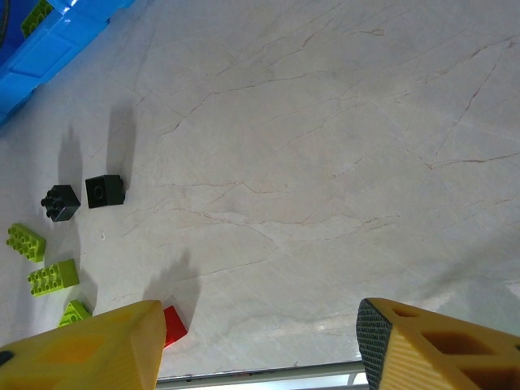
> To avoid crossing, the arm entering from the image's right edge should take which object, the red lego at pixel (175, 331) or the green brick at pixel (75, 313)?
the red lego
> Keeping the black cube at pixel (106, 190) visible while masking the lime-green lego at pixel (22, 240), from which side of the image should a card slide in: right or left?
left
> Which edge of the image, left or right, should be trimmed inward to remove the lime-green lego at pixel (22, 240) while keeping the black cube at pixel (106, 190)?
left
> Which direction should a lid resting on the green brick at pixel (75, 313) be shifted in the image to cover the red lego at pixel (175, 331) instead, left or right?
right
